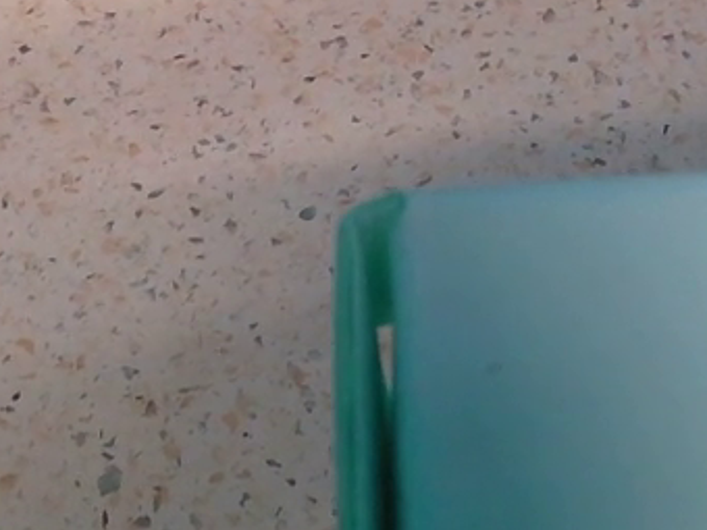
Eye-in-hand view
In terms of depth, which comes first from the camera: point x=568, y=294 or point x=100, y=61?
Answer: point x=568, y=294
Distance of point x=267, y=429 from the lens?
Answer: about 14.4 centimetres
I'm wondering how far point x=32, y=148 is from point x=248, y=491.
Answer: about 8.9 centimetres
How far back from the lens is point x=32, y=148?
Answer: about 17.7 centimetres
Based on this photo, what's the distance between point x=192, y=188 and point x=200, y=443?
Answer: about 5.4 centimetres
